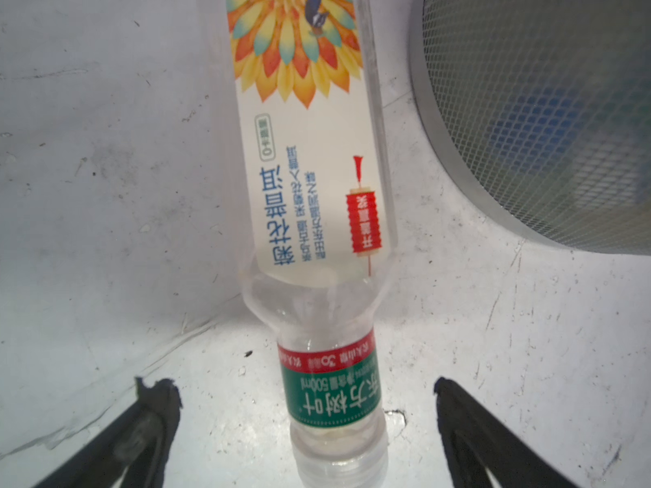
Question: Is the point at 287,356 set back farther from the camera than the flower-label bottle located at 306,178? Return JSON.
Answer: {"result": true}

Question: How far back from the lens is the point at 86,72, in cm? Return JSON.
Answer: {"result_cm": 12.8}

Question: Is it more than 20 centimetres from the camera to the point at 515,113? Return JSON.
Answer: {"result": false}

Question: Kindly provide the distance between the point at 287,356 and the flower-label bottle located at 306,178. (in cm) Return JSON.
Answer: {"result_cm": 6.3}

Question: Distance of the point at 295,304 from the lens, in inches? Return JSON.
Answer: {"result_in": 3.6}

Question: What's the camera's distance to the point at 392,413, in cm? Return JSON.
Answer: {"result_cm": 15.5}

